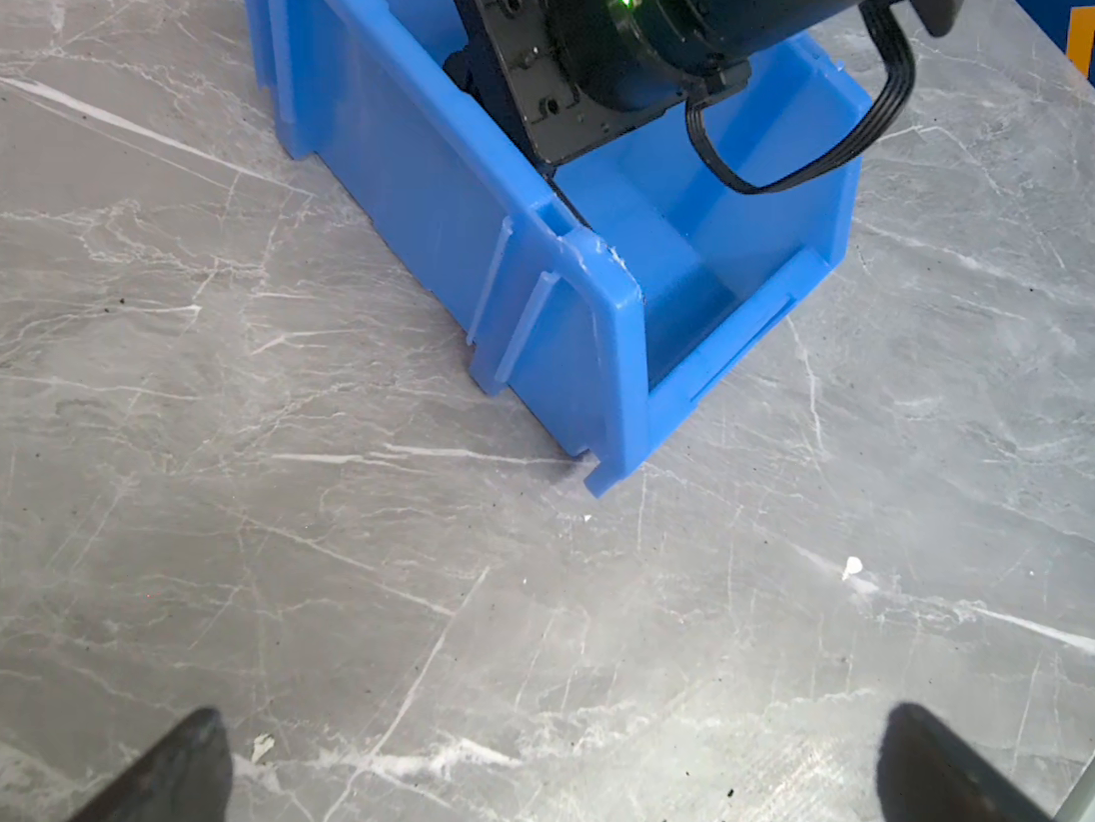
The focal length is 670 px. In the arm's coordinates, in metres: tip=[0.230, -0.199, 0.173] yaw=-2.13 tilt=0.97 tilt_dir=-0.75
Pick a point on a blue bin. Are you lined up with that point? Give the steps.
Blue bin: pixel (607, 316)
Spot straight below the gripper: (429, 745)
Error right in the image ≈ 0.028 m
Error up in the image ≈ 0.100 m
Image right, in the arm's axes = (cos(yaw), sin(yaw)) = (cos(-2.13), sin(-2.13)) = (-0.531, -0.848)
Image up, in the arm's axes = (-sin(yaw), cos(yaw)) = (0.848, -0.531)
Move = error right × image right + error up × image up = 0.028 × (-0.531, -0.848) + 0.100 × (0.848, -0.531) = (0.070, -0.077) m
Goal = tip + move = (0.230, -0.199) + (0.070, -0.077) = (0.300, -0.276) m
Length of the move = √(0.070² + (-0.077)²) = 0.104 m
Lined up (within 0.02 m)? 0.104 ≥ 0.02, so no
